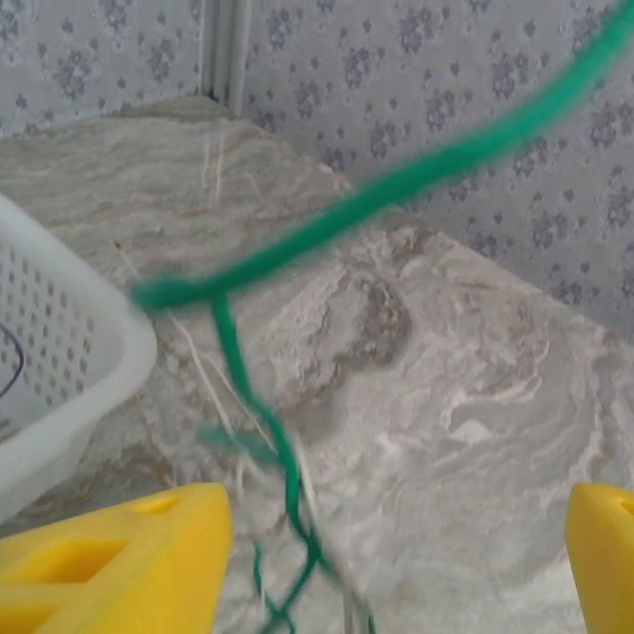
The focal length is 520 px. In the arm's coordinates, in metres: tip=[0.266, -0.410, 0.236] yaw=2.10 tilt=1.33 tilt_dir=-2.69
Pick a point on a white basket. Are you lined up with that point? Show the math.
White basket: pixel (86, 344)
Going straight down, the gripper lands: below the picture
Gap right in the picture ≈ -0.124 m
Gap up in the picture ≈ 0.140 m
Picture right, in the arm's axes = (cos(yaw), sin(yaw)) = (cos(2.10), sin(2.10)) = (-0.505, 0.863)
Picture up, in the arm's axes = (-sin(yaw), cos(yaw)) = (-0.863, -0.505)
Move = gap right * picture right + gap up * picture up = -0.124 * (-0.505, 0.863) + 0.140 * (-0.863, -0.505) = (-0.058, -0.178) m
Goal = tip + move = (0.266, -0.410) + (-0.058, -0.178) = (0.208, -0.588) m
Distance to move = sqrt((-0.058)^2 + (-0.178)^2) = 0.187 m
Lined up (within 0.02 m)? 0.187 >= 0.02, so no
